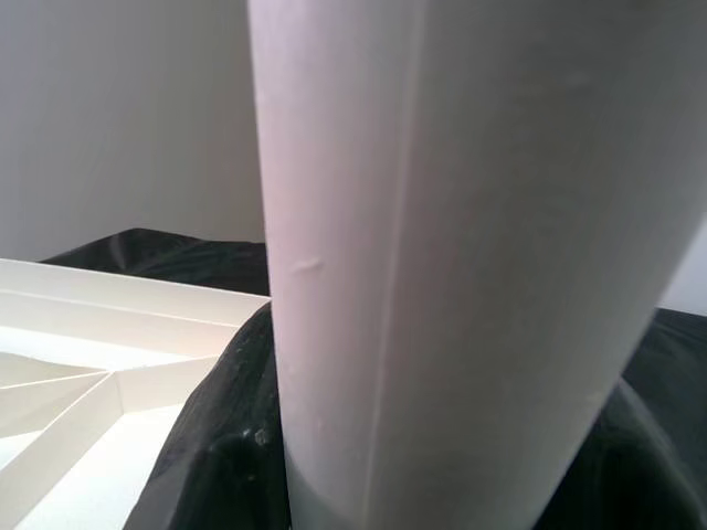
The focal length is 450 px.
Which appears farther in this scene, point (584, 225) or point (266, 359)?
point (266, 359)

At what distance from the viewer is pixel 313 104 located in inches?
1.89

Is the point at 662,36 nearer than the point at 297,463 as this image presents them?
Yes

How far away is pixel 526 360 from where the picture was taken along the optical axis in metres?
0.056

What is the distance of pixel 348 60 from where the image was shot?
4.4cm

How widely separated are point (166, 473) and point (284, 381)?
19 millimetres

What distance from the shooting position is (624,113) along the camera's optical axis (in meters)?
0.043

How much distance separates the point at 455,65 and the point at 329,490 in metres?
0.054

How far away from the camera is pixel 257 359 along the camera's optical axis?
0.225ft

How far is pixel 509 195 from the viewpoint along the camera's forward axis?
0.047 meters

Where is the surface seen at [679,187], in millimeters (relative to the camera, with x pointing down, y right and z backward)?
(-8, 36, -48)

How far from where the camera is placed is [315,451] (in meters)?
0.059

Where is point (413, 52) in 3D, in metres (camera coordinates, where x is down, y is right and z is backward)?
(-0.020, 0.006, -0.042)

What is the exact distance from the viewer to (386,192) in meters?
0.048

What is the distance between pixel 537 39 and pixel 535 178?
1.3cm

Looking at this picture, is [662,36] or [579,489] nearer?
[662,36]

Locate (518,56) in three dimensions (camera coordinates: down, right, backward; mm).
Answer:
(-19, 15, -41)

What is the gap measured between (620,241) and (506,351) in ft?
0.060

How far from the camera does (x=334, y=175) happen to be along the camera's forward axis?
0.050m

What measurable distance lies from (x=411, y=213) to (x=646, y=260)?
0.029 metres
